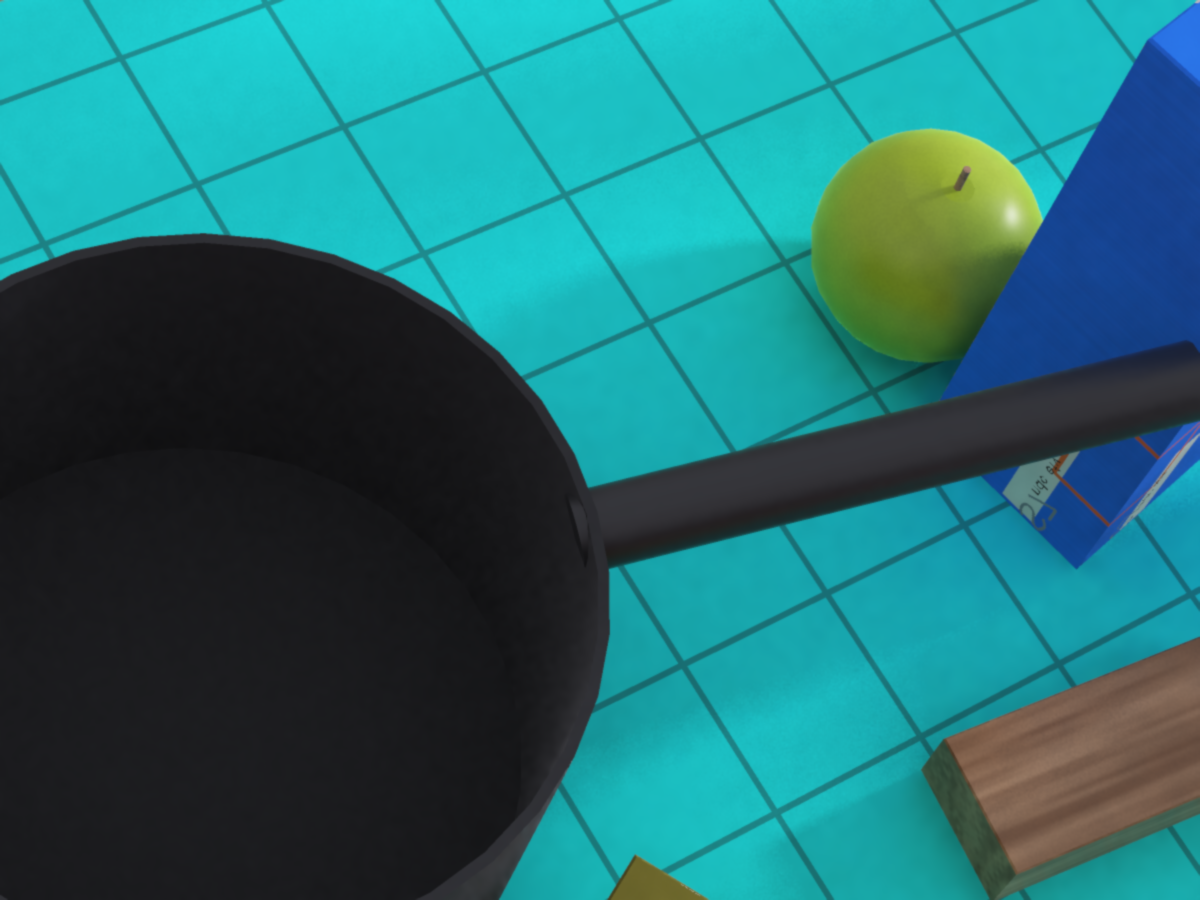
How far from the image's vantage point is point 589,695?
721 millimetres

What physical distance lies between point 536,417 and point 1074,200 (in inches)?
6.37

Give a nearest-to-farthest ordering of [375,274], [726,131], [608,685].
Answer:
[375,274], [608,685], [726,131]

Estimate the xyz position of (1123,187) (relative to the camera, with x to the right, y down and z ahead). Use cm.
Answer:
(14.0, -7.0, 77.2)

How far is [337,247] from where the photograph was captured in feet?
2.966

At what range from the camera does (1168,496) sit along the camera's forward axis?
91.5 centimetres

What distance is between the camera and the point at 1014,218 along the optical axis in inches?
34.53

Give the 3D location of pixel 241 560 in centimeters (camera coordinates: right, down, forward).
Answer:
(-10.5, 3.2, 84.4)

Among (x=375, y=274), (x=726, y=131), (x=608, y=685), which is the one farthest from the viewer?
(x=726, y=131)

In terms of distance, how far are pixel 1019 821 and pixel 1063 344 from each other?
137 millimetres

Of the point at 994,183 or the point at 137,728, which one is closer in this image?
the point at 137,728

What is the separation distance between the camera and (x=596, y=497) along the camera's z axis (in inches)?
29.47

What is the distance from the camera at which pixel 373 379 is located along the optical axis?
31.74 inches

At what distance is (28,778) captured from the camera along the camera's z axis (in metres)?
0.802

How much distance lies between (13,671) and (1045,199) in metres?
0.375

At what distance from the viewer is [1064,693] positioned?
0.847 meters

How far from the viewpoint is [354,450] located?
0.842 metres

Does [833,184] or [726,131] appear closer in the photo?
[833,184]

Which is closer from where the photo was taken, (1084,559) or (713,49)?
(1084,559)

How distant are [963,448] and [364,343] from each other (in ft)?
0.547

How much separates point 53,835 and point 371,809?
0.290ft

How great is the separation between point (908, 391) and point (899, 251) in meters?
0.063

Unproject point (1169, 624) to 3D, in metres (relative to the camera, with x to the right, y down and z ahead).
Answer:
(0.176, 0.054, 0.893)
